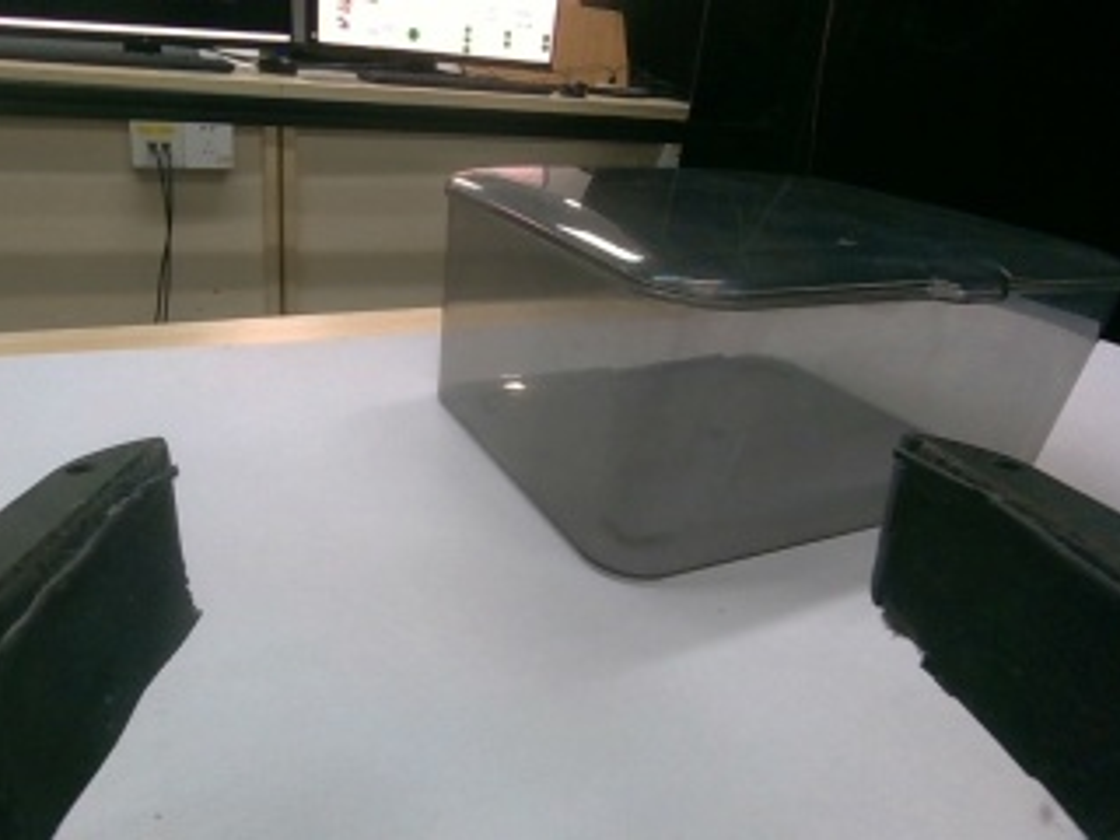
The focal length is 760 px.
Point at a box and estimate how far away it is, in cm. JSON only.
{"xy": [715, 323], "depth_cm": 21.2}
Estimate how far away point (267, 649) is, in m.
0.214
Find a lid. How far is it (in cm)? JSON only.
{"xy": [743, 239], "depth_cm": 25.2}
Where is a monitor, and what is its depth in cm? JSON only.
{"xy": [460, 36], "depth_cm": 173.4}
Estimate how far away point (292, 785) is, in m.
0.176
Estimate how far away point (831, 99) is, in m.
1.360
